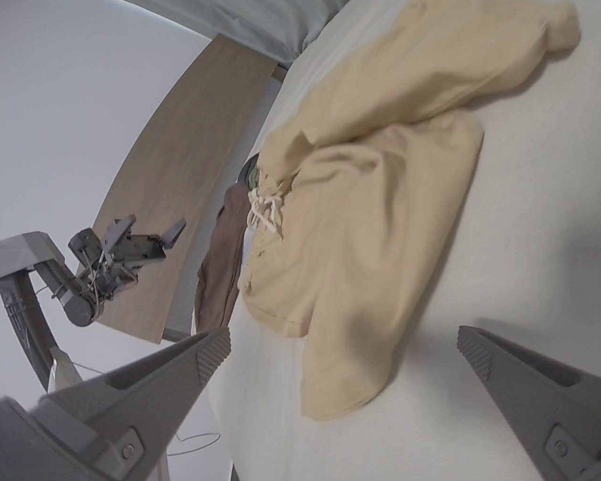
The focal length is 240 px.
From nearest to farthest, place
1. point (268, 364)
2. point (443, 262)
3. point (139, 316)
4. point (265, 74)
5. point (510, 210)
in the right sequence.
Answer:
point (510, 210) < point (443, 262) < point (268, 364) < point (139, 316) < point (265, 74)

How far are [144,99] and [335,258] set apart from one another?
1.277 meters

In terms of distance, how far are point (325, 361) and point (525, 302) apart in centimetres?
11.2

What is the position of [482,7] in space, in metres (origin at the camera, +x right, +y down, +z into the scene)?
(0.123, -0.163, 0.095)

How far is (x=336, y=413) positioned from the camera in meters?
0.147

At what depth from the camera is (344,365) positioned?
0.436 ft

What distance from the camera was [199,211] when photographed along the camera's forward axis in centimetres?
98.7

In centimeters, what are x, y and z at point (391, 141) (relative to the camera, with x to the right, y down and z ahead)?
(6.5, -7.2, 16.1)

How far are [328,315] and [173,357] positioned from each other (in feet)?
0.327

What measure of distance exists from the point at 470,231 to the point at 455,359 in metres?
0.065

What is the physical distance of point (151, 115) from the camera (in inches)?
37.93

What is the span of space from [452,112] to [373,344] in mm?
151

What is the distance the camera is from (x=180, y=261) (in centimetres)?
94.0

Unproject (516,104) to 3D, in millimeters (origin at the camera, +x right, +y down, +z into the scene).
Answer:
(120, -74, 91)

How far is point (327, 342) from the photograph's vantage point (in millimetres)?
145

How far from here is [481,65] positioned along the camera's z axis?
0.090 metres

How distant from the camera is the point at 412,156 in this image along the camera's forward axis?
135 mm

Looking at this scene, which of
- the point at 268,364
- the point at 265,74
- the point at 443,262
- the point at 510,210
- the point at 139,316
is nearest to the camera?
the point at 510,210

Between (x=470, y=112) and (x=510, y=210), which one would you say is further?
(x=470, y=112)

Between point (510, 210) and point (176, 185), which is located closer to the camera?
point (510, 210)

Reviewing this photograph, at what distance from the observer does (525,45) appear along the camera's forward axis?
0.224 ft

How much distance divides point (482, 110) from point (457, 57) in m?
0.038

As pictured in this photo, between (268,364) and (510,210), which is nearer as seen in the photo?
(510,210)
